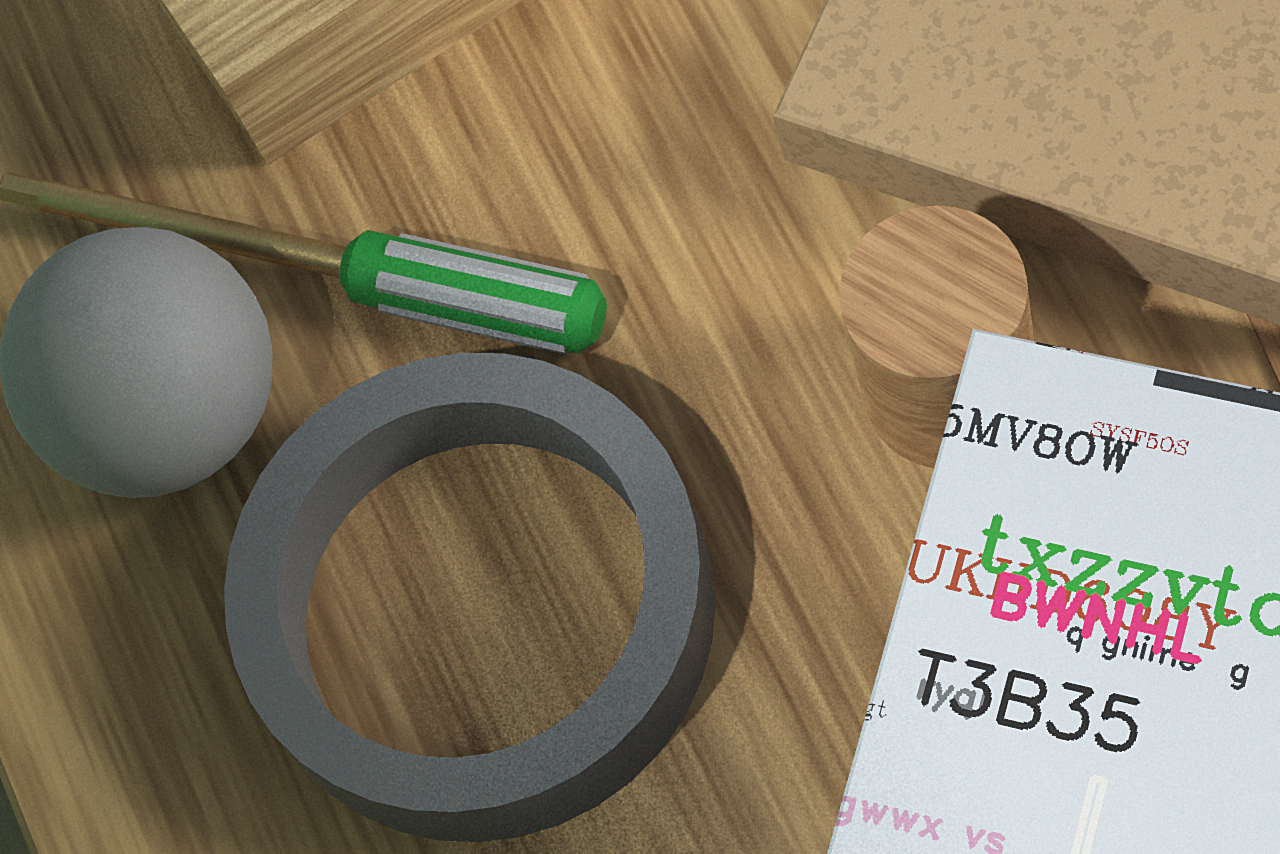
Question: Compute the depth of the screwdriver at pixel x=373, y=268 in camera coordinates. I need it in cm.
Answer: ~71.8 cm

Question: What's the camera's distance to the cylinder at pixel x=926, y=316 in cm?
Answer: ~65.7 cm

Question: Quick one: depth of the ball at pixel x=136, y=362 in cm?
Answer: ~67.7 cm

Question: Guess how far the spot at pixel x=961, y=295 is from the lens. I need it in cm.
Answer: ~65.8 cm

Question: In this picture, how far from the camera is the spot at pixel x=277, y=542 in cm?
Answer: ~69.0 cm

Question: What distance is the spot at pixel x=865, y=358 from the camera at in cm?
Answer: ~66.0 cm

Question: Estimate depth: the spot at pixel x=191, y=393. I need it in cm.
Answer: ~68.2 cm

